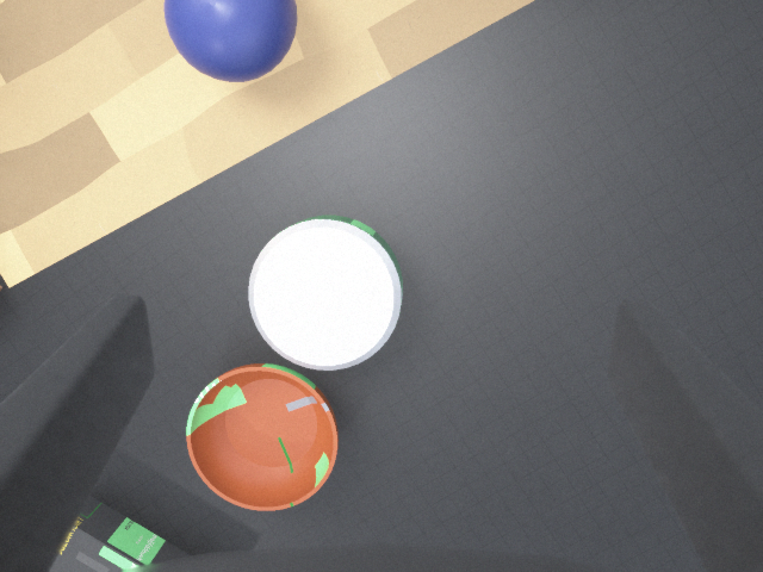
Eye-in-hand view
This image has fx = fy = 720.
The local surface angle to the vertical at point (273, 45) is 24 degrees.
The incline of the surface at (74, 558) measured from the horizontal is 0 degrees.
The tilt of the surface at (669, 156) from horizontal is 0 degrees.
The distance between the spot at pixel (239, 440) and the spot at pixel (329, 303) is 12 centimetres.
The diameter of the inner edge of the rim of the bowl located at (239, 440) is 8 centimetres.
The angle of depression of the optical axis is 79 degrees.
